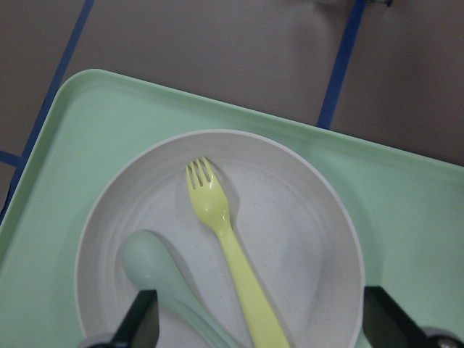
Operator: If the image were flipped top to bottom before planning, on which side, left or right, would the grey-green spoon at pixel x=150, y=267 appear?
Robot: Left.
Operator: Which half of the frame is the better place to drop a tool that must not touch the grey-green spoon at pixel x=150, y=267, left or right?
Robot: Right.
